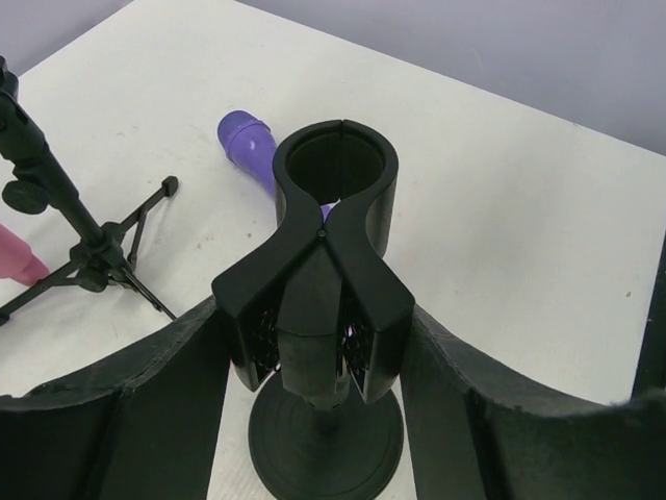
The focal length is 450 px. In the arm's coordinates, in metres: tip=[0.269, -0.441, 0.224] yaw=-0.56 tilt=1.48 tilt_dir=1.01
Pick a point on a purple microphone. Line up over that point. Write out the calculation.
Purple microphone: at (249, 143)
Spot straight below the gripper: (314, 306)
Offset right in the image ≈ -0.068 m
Offset up in the image ≈ 0.254 m
Image right, in the arm's axes = (cos(yaw), sin(yaw)) = (cos(-0.56), sin(-0.56)) = (0.847, -0.531)
Image up, in the arm's axes = (-sin(yaw), cos(yaw)) = (0.531, 0.847)
Move = offset right × image right + offset up × image up = -0.068 × (0.847, -0.531) + 0.254 × (0.531, 0.847) = (0.077, 0.251) m
Goal = tip + move = (0.269, -0.441) + (0.077, 0.251) = (0.346, -0.190) m
Distance to move = √(0.077² + 0.251²) = 0.263 m
Lined up already (within 0.02 m)? 0.263 ≥ 0.02, so no
